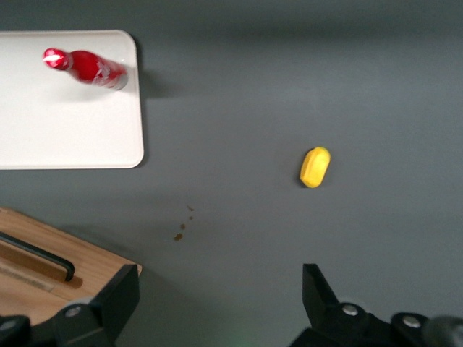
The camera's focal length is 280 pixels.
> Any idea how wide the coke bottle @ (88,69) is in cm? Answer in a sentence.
The physical width of the coke bottle @ (88,69) comes out to 4.9 cm.
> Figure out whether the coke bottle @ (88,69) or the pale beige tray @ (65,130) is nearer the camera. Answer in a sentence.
From the camera's viewpoint, the closer of the pale beige tray @ (65,130) and the coke bottle @ (88,69) is the coke bottle.
